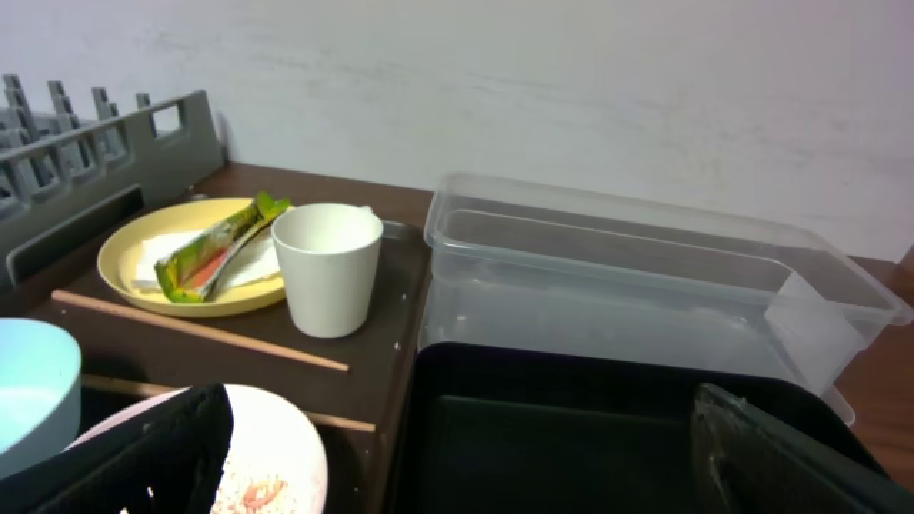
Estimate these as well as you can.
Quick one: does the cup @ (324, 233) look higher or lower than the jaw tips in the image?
The cup @ (324, 233) is higher in the image.
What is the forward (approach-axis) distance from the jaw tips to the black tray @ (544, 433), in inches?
About 6 in.
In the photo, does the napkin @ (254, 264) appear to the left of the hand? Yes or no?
Yes.
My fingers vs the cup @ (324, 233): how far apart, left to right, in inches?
4 in left to line up with the cup @ (324, 233).
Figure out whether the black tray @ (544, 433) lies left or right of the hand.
Easy: right.
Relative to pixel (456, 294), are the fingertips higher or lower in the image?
The fingertips are lower in the image.
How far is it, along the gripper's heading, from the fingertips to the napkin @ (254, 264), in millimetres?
The napkin @ (254, 264) is 298 mm ahead.
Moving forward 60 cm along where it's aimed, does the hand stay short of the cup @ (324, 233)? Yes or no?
No.
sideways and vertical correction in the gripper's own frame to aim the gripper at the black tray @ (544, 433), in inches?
To line the gripper up with the black tray @ (544, 433) in its own frame, it should move 2 in right and 6 in down.
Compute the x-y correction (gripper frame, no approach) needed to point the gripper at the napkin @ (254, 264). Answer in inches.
The in-plane displacement from the gripper axis to the napkin @ (254, 264) amounts to 7 in left and 4 in down.
